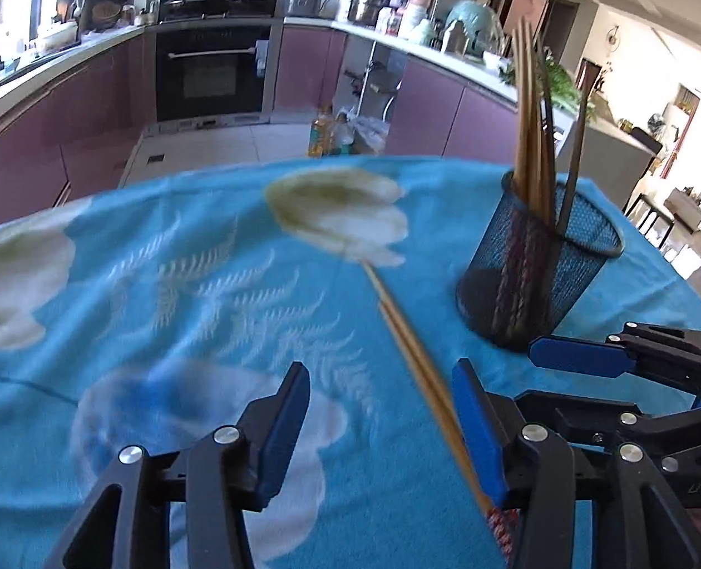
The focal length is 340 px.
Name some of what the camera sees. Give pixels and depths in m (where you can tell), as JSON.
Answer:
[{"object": "mesh cup", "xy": [537, 278]}, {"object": "oven", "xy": [211, 71], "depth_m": 1.769}]

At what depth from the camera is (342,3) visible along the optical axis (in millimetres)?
1747

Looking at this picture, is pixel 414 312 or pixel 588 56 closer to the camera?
pixel 414 312

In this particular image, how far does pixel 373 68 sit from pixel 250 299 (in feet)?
5.629

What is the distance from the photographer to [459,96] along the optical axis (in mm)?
951

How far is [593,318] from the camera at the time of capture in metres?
0.248

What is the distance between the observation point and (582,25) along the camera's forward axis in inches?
99.34

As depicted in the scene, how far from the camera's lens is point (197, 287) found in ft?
0.676

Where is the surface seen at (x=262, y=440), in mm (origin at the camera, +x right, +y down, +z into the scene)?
(-23, 39, 77)

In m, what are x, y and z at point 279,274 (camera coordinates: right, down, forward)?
(-0.048, -0.007, 0.229)

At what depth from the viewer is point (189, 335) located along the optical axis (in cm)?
18.2

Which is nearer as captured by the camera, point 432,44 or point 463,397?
point 463,397

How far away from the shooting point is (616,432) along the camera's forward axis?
0.086 metres

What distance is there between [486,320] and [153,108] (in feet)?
7.833

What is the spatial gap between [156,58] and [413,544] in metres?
2.426

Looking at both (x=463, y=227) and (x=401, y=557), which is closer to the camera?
(x=401, y=557)

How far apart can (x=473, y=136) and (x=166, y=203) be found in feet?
3.137

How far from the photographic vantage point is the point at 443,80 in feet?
3.297
